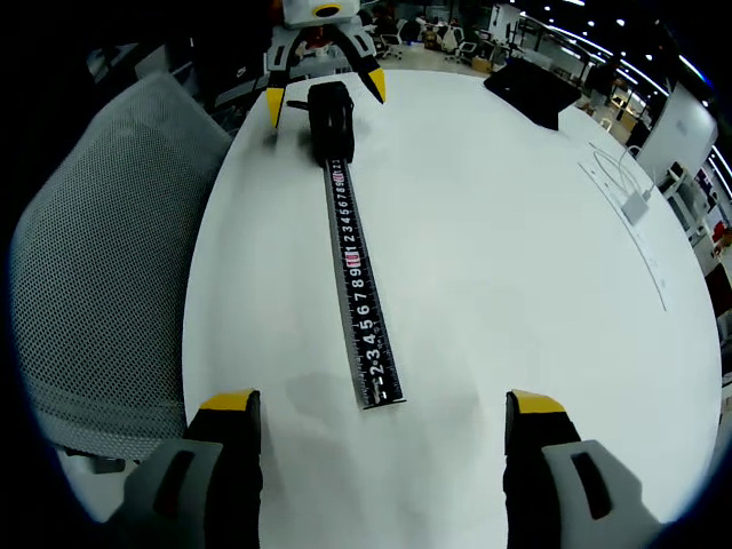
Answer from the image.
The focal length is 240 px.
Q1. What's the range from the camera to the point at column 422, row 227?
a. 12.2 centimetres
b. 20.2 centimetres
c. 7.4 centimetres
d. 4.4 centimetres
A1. b

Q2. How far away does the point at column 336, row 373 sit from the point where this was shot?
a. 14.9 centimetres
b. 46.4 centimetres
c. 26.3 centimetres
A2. a

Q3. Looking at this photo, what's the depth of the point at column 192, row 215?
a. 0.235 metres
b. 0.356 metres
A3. a

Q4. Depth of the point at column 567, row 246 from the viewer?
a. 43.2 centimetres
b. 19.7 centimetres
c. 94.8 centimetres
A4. b

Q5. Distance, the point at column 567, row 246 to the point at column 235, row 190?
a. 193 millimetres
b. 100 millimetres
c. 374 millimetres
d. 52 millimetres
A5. c

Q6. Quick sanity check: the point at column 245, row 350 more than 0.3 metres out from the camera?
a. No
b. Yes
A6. a

